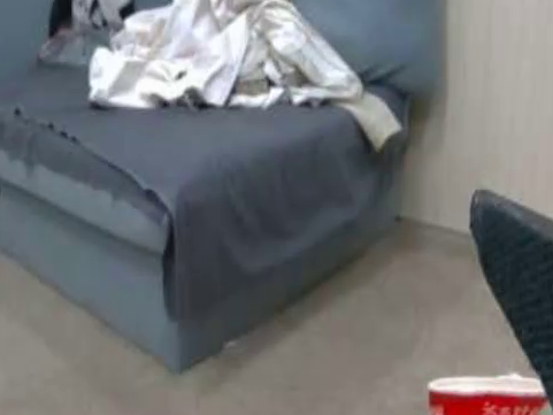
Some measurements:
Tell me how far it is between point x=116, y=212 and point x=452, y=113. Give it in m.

0.79m

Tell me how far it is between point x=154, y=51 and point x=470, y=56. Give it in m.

0.69m

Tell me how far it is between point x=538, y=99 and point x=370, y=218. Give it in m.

0.37m

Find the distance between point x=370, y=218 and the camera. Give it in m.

1.25m

